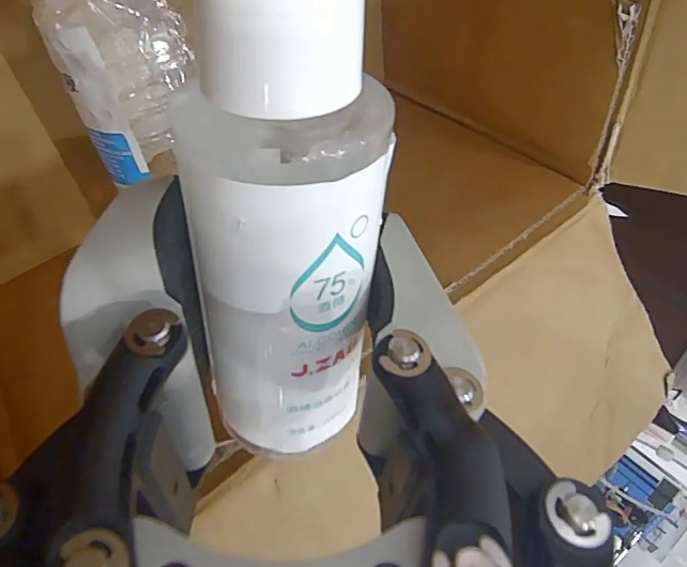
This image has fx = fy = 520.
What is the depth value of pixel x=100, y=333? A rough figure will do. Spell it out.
nine centimetres
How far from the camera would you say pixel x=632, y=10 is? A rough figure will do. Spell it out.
twenty centimetres
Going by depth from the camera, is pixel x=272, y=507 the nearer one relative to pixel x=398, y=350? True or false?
false
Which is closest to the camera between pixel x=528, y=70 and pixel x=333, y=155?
pixel x=333, y=155
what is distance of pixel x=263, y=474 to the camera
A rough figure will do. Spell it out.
nineteen centimetres
